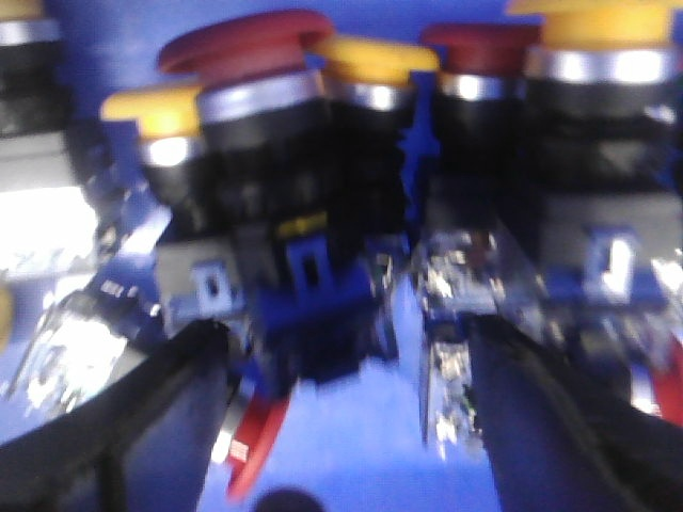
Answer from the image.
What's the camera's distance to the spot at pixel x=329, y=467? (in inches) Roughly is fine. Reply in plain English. Somewhere near 8 in.
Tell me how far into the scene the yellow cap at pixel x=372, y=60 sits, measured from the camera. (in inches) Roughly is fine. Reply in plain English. That's 5 in.
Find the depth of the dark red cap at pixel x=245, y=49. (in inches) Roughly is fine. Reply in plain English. Approximately 4 in.
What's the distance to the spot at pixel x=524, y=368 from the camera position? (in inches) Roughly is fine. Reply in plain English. Approximately 3 in.
